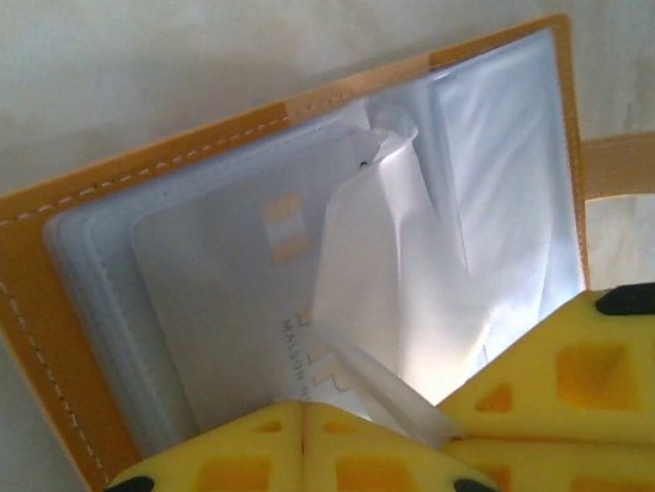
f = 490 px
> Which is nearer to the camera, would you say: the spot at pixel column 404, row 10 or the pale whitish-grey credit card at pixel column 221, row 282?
The pale whitish-grey credit card at pixel column 221, row 282
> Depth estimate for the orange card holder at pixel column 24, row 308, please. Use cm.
6.9 centimetres
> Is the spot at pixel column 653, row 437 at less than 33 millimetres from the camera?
No
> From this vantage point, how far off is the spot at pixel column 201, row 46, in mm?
86 millimetres
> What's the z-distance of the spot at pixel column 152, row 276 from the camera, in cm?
7.5 centimetres
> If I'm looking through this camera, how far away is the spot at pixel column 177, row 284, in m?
0.078 metres
